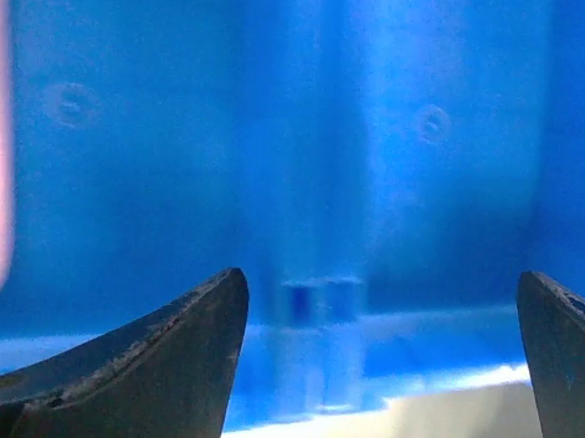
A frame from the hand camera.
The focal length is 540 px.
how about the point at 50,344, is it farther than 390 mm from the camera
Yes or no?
No.
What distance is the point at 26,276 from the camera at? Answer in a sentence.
The point at 26,276 sits about 232 mm away.
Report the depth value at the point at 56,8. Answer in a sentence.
It's about 217 mm away.
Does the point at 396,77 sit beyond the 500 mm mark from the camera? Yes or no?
No.
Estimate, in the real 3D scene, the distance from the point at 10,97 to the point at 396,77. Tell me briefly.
Straight line: 156 mm.
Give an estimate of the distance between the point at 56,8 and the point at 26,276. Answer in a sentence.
They're about 104 mm apart.
